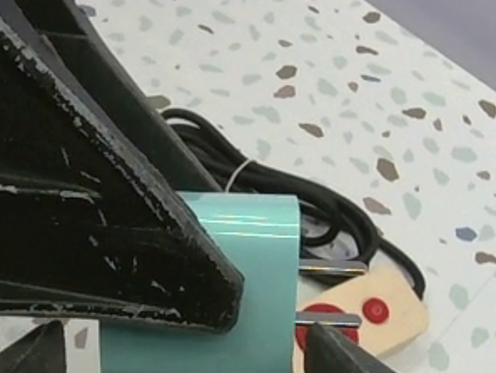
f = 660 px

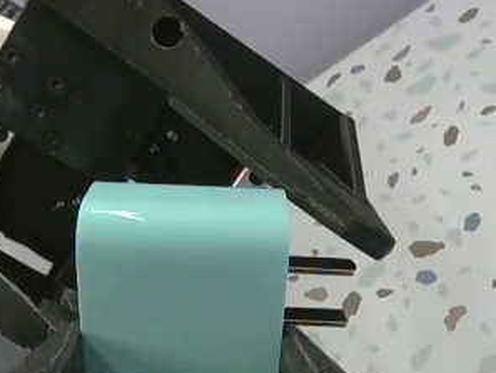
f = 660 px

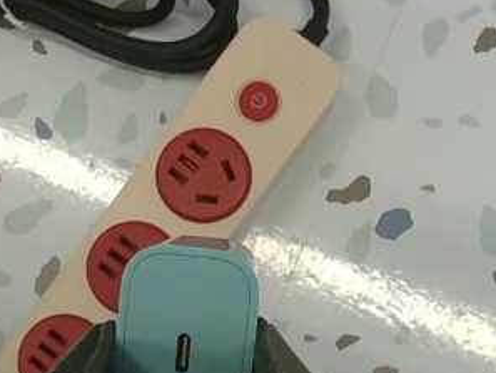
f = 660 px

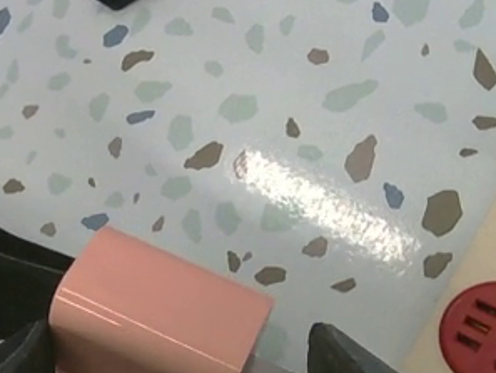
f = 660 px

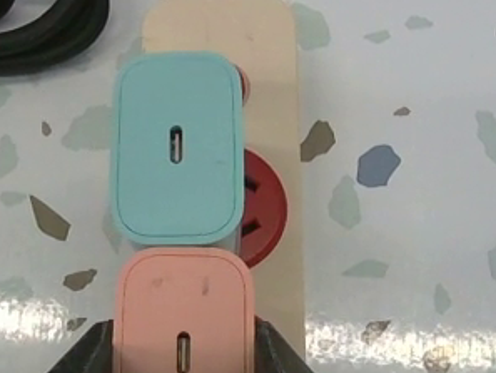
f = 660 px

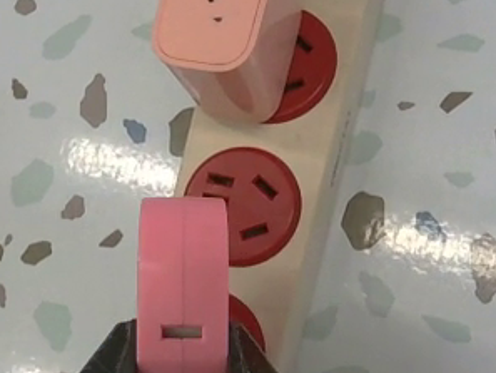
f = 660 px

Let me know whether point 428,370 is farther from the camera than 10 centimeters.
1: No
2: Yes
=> 2
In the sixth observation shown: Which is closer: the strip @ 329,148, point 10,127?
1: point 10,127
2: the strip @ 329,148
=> 2
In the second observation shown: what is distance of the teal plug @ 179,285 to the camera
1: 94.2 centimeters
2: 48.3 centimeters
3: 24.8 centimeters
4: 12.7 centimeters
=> 4
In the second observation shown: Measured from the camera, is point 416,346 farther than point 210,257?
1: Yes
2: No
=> 1
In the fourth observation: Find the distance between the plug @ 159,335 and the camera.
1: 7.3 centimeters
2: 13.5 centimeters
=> 2
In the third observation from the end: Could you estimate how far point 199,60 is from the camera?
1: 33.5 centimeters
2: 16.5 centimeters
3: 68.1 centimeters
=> 1
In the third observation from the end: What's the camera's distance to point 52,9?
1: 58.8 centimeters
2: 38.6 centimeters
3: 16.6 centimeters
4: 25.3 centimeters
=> 2
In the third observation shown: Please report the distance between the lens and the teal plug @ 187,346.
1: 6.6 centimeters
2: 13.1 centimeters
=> 2
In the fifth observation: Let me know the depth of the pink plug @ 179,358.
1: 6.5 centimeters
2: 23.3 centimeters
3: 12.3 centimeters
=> 3
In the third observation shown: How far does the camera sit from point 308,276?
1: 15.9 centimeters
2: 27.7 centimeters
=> 2
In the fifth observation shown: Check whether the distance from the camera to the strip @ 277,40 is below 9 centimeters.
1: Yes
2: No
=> 2
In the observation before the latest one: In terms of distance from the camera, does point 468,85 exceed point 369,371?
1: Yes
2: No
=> 1
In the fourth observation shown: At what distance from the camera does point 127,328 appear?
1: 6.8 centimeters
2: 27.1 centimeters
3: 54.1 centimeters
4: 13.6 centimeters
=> 4
